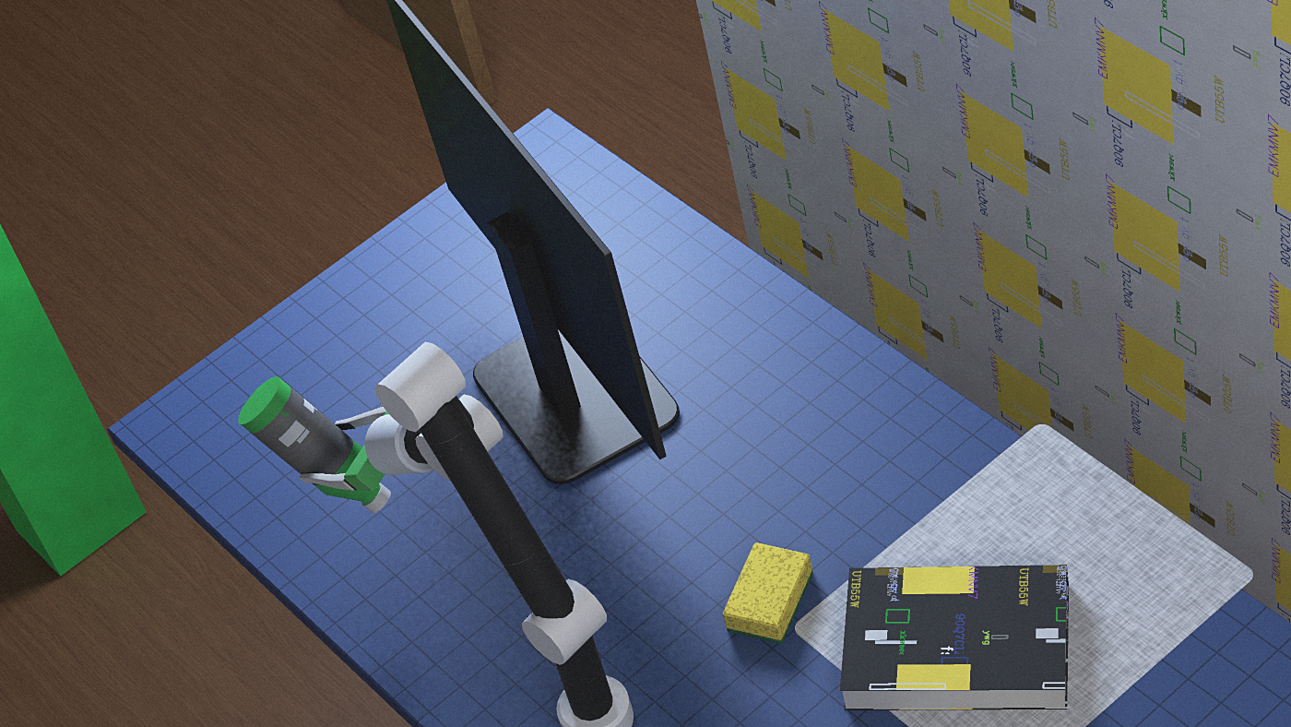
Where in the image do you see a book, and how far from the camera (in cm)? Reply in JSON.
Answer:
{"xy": [956, 638], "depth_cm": 271.1}

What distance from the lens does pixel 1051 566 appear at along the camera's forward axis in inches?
108.23

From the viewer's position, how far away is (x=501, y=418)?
10.025 feet

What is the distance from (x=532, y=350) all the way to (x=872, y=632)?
1.707 feet

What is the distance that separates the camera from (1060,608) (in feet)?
8.902

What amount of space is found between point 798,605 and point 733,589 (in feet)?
0.227

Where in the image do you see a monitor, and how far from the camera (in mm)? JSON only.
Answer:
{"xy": [540, 286], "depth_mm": 2885}

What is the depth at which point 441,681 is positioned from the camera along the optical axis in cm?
283.3

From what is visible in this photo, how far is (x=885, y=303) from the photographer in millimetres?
3595

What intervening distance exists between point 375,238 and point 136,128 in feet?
5.336

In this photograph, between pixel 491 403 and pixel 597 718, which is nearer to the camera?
pixel 597 718

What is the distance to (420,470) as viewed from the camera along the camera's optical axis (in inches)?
103.60

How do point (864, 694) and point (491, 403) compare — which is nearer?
point (864, 694)

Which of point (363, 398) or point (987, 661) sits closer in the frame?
point (987, 661)

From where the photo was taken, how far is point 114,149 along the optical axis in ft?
15.609

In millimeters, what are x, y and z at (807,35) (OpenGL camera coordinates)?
(197, 399, -3309)

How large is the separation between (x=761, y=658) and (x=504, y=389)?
485mm

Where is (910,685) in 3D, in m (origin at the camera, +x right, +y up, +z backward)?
(0.262, -0.318, -2.684)

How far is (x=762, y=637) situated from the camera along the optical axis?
9.158 ft
